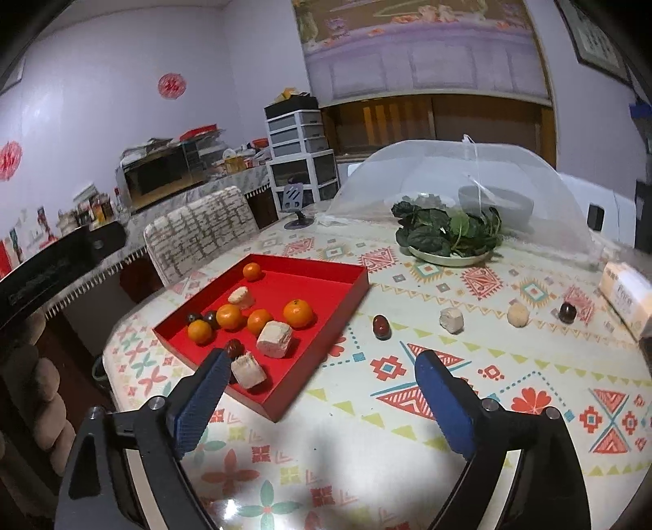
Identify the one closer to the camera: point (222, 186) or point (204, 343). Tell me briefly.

Point (204, 343) is in front.

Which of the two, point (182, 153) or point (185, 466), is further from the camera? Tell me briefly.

point (182, 153)

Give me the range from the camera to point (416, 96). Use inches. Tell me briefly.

Close to 46.0 inches.

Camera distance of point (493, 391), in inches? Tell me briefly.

7.2 inches or so.

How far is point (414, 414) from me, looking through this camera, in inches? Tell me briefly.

Roughly 7.4 inches.

